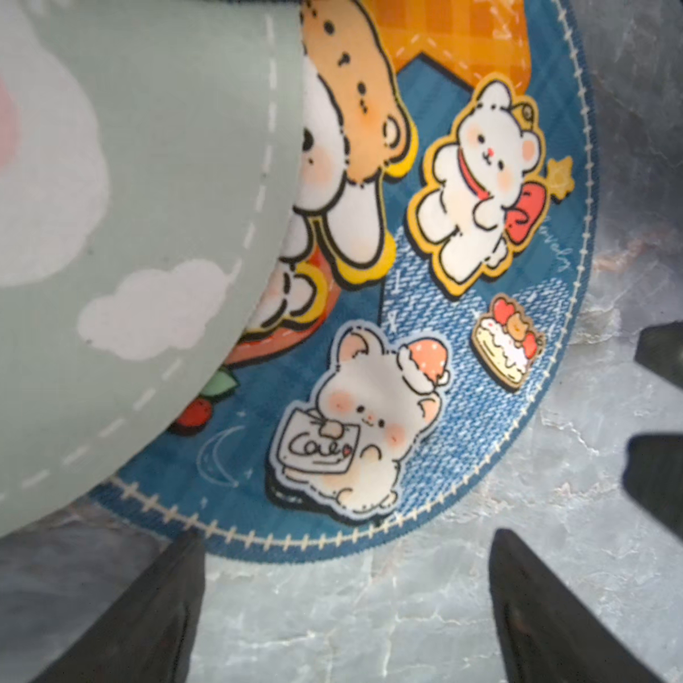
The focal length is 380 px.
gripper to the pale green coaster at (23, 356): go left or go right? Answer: Left
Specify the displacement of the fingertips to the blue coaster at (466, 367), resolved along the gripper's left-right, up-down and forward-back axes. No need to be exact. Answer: Right 0.04 m, up 0.02 m, forward 0.05 m
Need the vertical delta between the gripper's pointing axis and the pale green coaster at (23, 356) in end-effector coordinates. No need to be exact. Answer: Up 0.05 m
